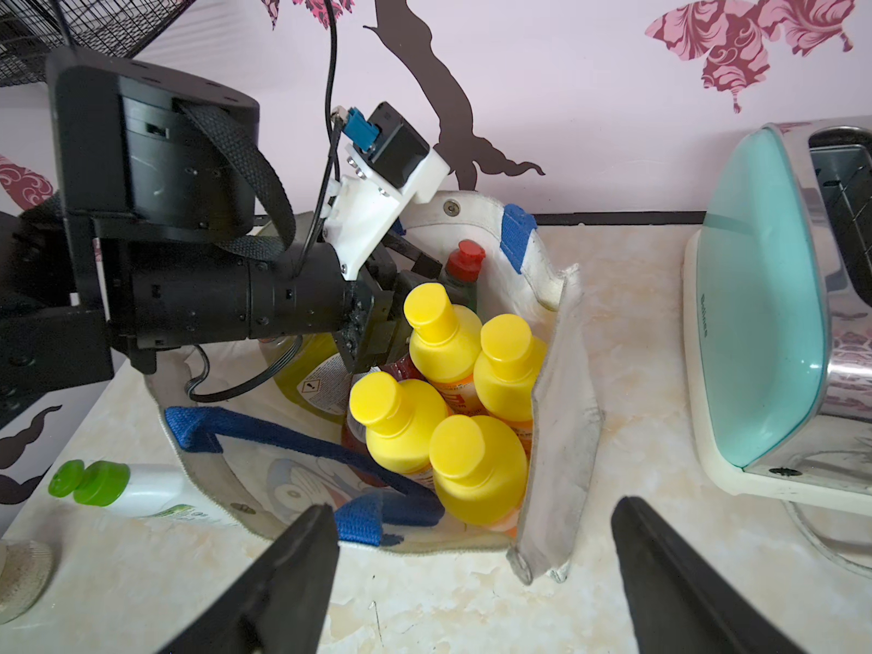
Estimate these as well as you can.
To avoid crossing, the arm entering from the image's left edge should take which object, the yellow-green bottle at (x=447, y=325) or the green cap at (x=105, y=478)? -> the green cap
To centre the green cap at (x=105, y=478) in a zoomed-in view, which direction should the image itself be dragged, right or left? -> right
